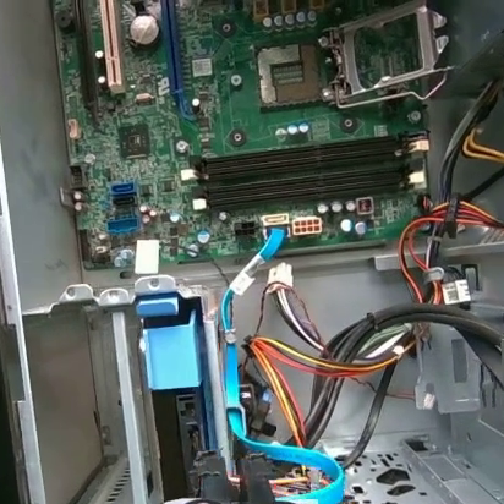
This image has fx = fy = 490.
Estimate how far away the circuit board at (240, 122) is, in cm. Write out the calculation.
True size ~ 24.6 cm
Edges: (67, 135), (422, 109)
Apparent size = sqrt((422 - 67)**2 + (135 - 109)**2) = 356 px
Depth = focal length * true size / apparent size = 490 * 24.6 / 356 = 33.9 cm
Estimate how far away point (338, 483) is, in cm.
18.8
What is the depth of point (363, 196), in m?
0.331
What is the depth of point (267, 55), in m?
0.332
